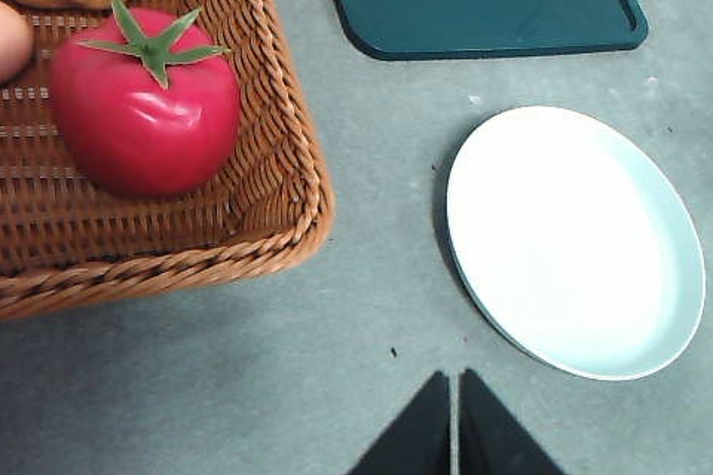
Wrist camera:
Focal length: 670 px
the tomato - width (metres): 0.074
